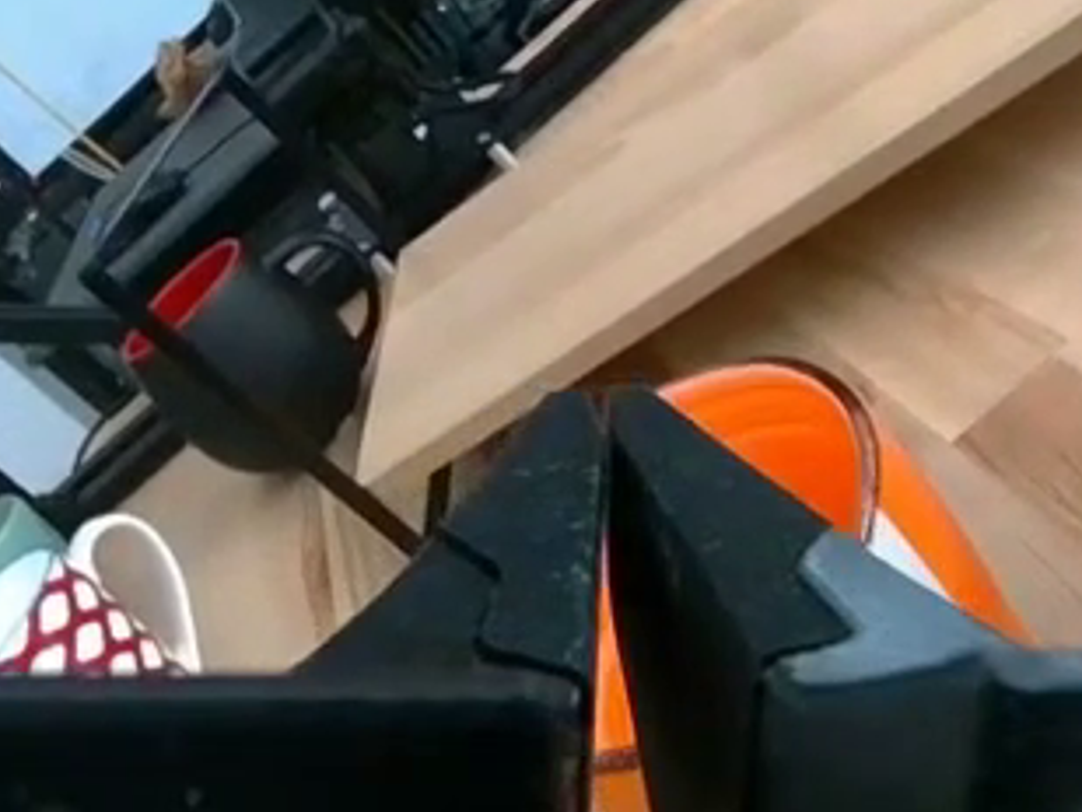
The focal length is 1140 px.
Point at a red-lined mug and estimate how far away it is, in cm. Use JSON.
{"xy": [239, 306], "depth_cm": 55.2}
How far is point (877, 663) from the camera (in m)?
0.058
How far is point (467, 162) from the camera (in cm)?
74.4
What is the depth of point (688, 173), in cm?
45.3
